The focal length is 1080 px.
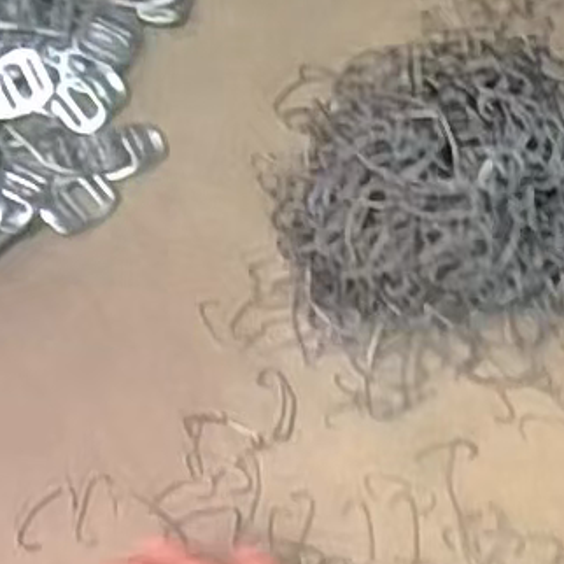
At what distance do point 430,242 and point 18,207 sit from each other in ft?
0.685

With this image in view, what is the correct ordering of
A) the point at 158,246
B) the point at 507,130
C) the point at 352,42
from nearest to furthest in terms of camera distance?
the point at 507,130, the point at 158,246, the point at 352,42

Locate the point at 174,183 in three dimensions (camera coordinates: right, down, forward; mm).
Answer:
(-57, -52, 579)

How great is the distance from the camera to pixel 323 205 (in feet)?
1.700

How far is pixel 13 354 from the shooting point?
1.732 ft

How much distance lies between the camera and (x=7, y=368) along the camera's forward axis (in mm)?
524

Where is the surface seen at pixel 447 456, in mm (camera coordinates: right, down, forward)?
(78, 82, 504)

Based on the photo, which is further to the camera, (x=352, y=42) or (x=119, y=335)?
(x=352, y=42)

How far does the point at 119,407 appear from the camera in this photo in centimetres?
51.4

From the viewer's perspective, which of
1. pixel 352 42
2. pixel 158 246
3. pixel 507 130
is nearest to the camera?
pixel 507 130

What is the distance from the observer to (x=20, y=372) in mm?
523

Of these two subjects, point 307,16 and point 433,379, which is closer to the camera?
point 433,379

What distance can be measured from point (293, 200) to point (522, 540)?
0.636ft

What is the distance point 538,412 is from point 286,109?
0.214 m

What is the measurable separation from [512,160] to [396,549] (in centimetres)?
18.4

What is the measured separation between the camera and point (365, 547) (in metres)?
0.484

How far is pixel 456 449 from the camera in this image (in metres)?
0.506

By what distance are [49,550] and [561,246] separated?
0.276 metres

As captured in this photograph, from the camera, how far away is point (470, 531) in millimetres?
487

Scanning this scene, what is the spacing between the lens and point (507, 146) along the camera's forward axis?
491 mm

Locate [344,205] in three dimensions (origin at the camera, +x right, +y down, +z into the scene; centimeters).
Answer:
(2.9, -3.5, 51.1)

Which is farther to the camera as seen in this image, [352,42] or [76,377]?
[352,42]

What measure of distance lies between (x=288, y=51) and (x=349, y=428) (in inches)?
8.89
